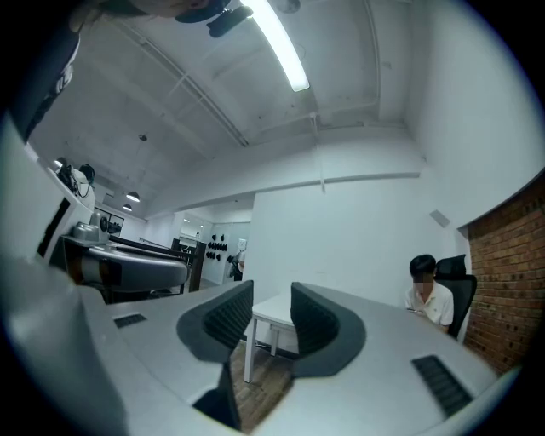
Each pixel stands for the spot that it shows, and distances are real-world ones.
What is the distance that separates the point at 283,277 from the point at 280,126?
8.586 ft

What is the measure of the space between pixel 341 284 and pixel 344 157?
61.91 inches

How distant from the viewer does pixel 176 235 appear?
3887mm

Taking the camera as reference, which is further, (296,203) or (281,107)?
(281,107)

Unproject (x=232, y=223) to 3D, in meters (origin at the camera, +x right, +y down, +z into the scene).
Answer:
(-1.528, 0.185, 4.589)

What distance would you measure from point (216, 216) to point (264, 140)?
366.0 cm

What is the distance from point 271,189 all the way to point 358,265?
148.8 cm

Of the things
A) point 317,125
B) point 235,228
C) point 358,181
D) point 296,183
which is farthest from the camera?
point 235,228

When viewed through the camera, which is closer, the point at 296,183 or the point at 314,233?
the point at 314,233

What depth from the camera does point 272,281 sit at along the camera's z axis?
141.5 centimetres

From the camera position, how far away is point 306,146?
1883 millimetres

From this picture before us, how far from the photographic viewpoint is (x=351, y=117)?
163.4cm

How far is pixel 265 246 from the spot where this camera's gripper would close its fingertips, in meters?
1.549

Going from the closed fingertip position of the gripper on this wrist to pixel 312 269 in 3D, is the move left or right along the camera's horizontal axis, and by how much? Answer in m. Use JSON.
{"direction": "right", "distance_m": 0.414}

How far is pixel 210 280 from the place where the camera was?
162.53 inches

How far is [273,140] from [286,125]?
0.397m

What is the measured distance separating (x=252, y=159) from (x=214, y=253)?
12.293 ft

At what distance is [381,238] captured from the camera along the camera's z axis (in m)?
1.080

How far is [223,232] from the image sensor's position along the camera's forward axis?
463.7 cm

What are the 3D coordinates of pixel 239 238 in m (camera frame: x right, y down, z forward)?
(-1.172, 0.687, 4.218)

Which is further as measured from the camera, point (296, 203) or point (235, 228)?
point (235, 228)

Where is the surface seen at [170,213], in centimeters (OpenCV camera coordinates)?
(-390.0, -19.7, 406.3)

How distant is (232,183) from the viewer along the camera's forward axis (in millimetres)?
2337

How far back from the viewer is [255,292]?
4.750ft

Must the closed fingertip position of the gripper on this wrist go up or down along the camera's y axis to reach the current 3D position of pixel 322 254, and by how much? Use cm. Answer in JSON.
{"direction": "down", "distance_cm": 32.7}

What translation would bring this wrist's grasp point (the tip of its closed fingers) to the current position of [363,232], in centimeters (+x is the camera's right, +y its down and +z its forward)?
(93.3, 8.8, 107.7)

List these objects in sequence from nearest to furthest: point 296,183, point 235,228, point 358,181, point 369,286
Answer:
point 369,286
point 358,181
point 296,183
point 235,228
